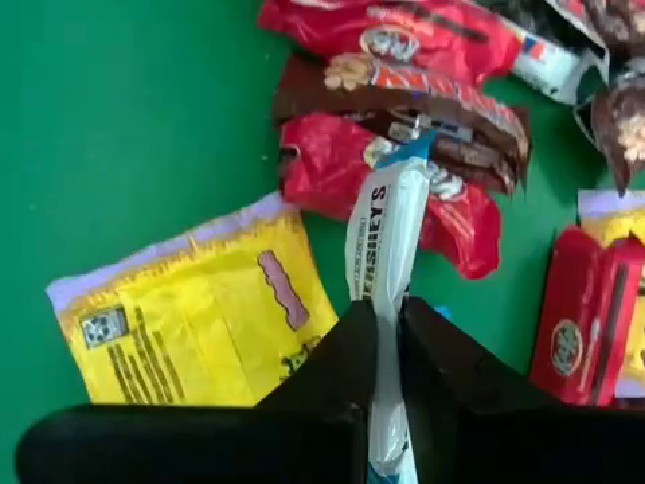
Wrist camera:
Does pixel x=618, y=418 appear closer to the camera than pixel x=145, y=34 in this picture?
yes
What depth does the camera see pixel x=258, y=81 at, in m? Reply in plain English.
0.15 meters from the camera.
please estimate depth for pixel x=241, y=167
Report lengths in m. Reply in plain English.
The camera is 0.14 meters from pixel x=241, y=167.
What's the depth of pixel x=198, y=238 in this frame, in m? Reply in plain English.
About 0.13 meters from the camera.
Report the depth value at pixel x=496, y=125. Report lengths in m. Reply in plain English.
Maybe 0.14 meters.
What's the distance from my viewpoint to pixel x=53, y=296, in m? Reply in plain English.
Around 0.13 meters.
